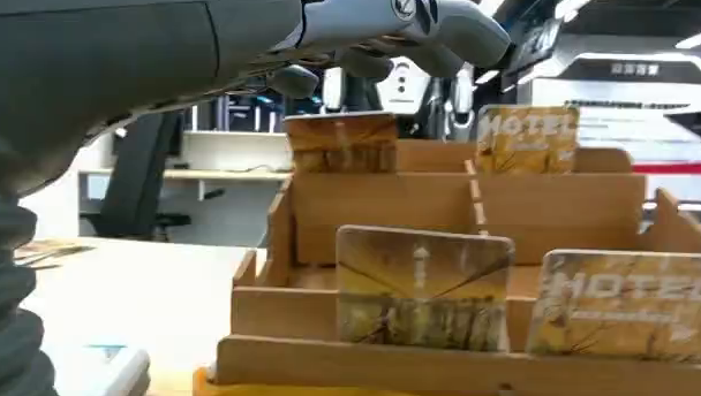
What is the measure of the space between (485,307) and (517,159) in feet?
0.41

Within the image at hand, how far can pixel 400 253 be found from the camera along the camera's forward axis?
14.9 cm

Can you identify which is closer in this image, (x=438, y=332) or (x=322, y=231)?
(x=438, y=332)

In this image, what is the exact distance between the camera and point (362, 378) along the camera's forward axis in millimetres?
157

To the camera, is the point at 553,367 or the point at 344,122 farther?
the point at 344,122

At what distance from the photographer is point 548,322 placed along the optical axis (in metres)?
0.15

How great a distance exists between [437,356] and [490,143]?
0.13 m

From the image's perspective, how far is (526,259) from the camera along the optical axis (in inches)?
10.25

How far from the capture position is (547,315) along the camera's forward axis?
14.5cm

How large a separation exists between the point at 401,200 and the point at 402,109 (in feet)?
6.21

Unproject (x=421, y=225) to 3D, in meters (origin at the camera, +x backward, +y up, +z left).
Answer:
(-0.260, -0.014, -0.037)

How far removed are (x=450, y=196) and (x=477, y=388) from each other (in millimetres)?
120

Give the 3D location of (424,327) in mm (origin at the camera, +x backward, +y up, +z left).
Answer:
(-157, -41, -23)

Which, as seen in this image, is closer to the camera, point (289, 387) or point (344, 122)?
point (289, 387)

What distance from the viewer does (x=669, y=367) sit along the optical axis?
145 mm

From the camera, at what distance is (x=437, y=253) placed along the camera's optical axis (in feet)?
0.48

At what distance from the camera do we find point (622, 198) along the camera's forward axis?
0.818 ft

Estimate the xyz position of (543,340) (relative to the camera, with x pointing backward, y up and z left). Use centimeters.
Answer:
(-14.9, -4.3, -5.8)

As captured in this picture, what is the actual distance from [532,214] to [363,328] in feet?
0.44

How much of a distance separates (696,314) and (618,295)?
2.3 centimetres

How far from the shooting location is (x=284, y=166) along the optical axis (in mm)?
2921
